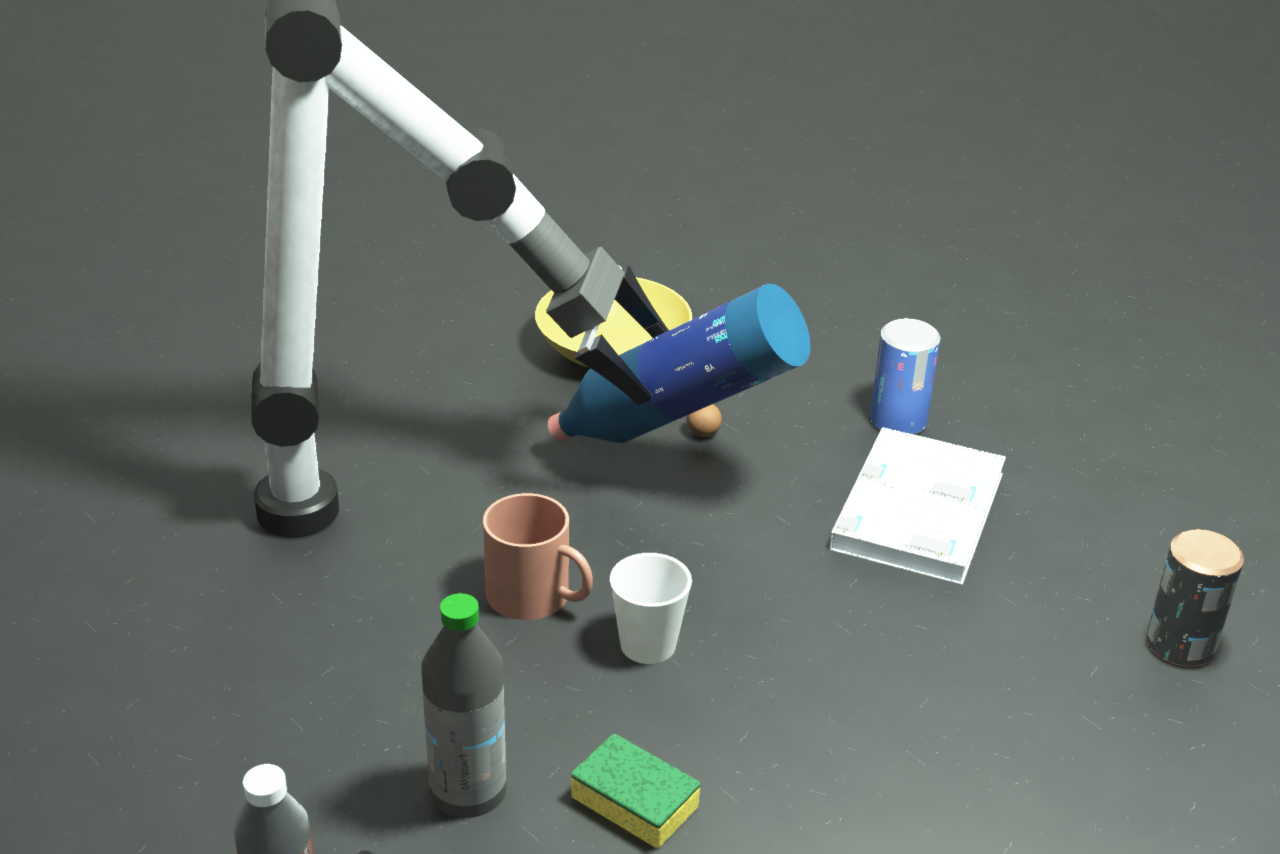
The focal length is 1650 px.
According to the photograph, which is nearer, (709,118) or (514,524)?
(514,524)

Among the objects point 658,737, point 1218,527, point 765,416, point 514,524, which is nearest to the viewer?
point 658,737

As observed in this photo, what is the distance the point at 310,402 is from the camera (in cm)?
161.7

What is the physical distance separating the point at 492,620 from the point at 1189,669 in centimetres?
67.3

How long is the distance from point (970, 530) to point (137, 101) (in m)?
1.548

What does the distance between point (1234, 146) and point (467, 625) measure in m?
1.731

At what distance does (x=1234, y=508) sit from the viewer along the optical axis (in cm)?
178.7

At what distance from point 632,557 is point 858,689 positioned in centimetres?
24.5

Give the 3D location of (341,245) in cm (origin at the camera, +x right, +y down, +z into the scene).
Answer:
(-40.1, -24.4, 221.1)

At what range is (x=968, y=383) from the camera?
1.975 m

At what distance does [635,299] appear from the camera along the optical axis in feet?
5.630

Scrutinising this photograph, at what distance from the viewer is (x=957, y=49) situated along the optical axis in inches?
111.51

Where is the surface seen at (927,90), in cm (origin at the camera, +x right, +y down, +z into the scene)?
(46.9, -54.9, 268.6)

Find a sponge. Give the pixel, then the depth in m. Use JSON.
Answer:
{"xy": [635, 790], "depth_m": 1.391}

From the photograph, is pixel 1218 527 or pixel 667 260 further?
pixel 667 260

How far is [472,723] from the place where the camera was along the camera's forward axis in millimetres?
1339

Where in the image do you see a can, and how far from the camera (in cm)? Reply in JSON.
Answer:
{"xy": [904, 376], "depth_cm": 183.0}

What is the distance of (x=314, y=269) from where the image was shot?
1.559 m

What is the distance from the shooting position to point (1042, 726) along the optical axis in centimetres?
150.9
